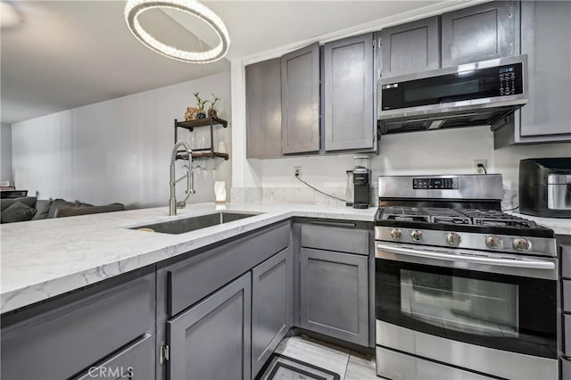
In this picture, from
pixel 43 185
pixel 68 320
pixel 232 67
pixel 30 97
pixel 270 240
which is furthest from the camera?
pixel 43 185

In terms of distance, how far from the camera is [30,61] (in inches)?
99.0

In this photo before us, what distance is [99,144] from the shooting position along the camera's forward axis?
12.4ft

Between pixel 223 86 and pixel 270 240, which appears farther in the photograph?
pixel 223 86

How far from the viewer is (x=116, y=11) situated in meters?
1.77

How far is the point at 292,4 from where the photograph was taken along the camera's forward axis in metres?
1.56

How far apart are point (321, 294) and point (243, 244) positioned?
813mm

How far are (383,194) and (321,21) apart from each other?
4.54 feet

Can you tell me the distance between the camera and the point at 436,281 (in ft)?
4.19

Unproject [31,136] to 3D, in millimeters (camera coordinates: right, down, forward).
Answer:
(-5077, -1080, 4707)

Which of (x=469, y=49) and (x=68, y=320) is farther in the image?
(x=469, y=49)

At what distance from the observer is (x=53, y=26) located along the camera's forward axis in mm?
1961

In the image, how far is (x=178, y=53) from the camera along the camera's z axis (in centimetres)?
140

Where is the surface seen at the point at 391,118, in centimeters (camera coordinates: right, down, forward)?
(71, -48, 158)

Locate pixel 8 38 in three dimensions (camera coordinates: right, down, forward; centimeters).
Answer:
(-247, -135, 210)

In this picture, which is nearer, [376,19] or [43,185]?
[376,19]

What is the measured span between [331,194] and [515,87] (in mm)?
1374

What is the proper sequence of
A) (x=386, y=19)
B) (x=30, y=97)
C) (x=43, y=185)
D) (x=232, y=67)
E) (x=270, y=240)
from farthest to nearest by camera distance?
(x=43, y=185) > (x=30, y=97) > (x=232, y=67) > (x=386, y=19) > (x=270, y=240)

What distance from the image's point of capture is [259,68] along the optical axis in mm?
2197

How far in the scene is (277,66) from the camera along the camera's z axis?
6.93ft

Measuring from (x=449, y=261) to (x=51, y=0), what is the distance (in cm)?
310

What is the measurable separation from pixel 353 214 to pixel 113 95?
390cm

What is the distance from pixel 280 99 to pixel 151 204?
2316 mm
